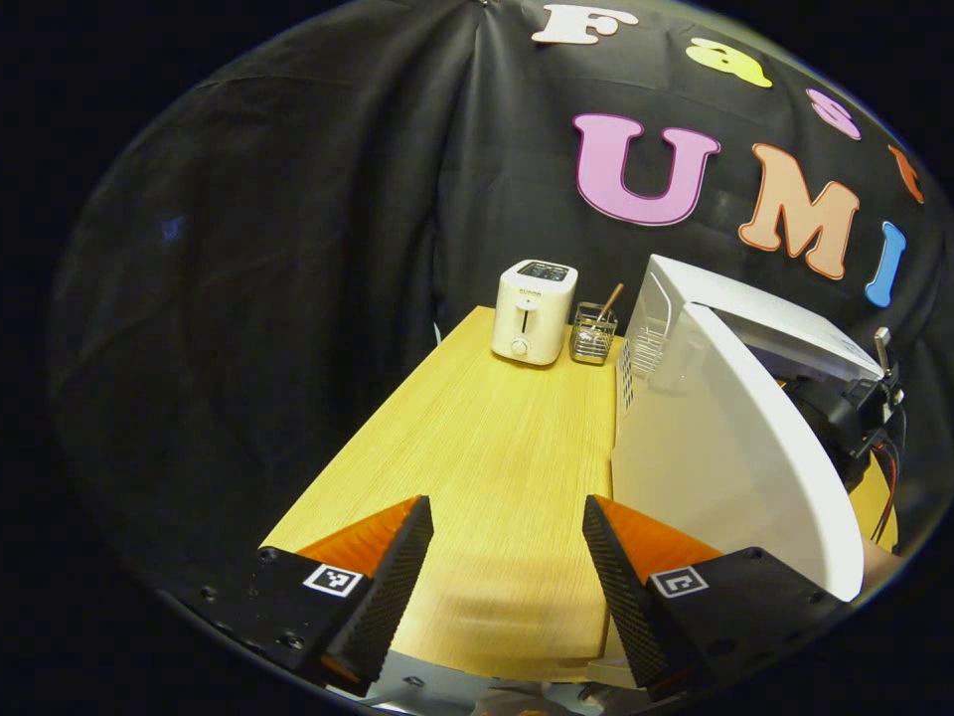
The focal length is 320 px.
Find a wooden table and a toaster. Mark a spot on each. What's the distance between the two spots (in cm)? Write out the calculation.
Wooden table: at (492, 439), depth ~ 39.3 cm
Toaster: at (533, 310), depth ~ 49.5 cm
Gap across the image ~ 21.3 cm
Depth gap = 49.5 - 39.3 = 10.2 cm
Straight-line distance = sqrt(gap across the image**2 + depth gap**2) = sqrt(21.3**2 + 10.2**2) = 23.6 cm
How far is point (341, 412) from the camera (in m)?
0.543
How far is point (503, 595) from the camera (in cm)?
21.4
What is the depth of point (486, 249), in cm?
70.4
